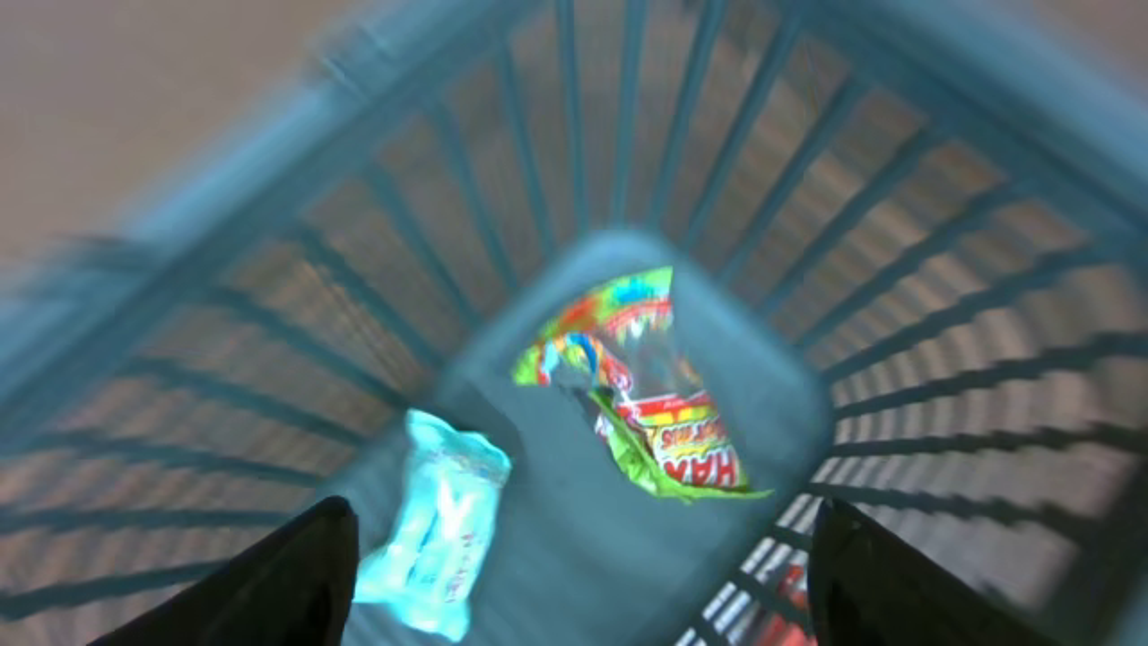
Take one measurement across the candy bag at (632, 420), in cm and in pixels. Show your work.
Actual size ≈ 14.5 cm
Opposite edges: (582, 298), (664, 496)
Apparent size = sqrt((664 - 582)^2 + (496 - 298)^2) = 214 px
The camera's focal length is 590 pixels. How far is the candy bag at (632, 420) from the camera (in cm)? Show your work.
Distance from the camera = focal length * actual size / apparent size = 590 * 14.5 / 214 = 40.0 cm
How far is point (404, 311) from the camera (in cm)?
31.7
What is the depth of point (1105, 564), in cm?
15.9
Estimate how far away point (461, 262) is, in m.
0.331
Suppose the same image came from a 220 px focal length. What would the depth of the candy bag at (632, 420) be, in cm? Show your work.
Distance from the camera = focal length * actual size / apparent size = 220 * 14.5 / 214 = 14.9 cm
